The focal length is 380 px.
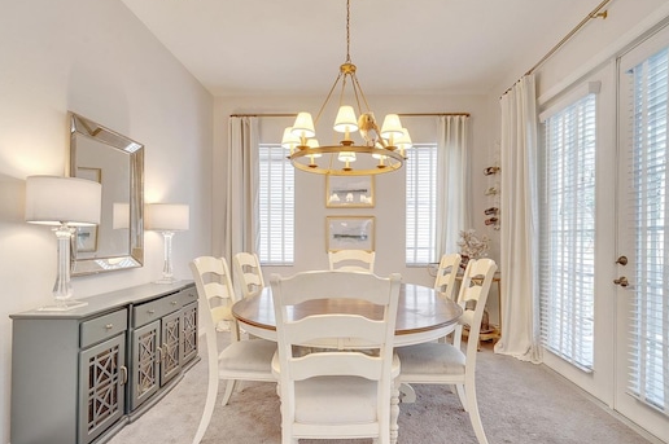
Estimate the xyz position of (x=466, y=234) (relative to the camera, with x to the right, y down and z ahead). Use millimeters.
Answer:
(1465, 148, 4111)

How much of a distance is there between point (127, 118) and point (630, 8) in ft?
11.6

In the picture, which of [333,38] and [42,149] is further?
[333,38]

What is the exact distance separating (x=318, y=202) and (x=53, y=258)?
9.34 ft

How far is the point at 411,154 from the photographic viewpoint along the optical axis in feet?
15.2

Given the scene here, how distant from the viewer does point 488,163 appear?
4500 mm

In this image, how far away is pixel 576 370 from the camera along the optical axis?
2683mm

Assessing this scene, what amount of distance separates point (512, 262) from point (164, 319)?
3027 mm

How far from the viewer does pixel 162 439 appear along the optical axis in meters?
2.04

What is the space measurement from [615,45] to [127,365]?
359 cm

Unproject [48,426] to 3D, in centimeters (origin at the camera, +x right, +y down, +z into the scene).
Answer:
(-138, 100, 184)

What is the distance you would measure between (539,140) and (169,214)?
3.29 metres

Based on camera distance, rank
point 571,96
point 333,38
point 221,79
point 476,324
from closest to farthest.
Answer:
1. point 476,324
2. point 571,96
3. point 333,38
4. point 221,79

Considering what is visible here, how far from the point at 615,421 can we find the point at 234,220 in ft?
13.0

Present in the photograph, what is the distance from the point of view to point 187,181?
407 centimetres

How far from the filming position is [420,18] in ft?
9.95

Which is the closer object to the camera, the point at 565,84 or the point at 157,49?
the point at 565,84

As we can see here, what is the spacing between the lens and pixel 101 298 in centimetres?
238

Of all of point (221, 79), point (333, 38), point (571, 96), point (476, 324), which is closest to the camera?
point (476, 324)

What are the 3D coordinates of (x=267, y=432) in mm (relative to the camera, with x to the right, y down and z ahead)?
(-372, 1189, 2079)

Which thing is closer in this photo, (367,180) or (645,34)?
(645,34)

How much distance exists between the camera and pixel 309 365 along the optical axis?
4.66ft

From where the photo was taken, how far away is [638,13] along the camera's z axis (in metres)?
2.19
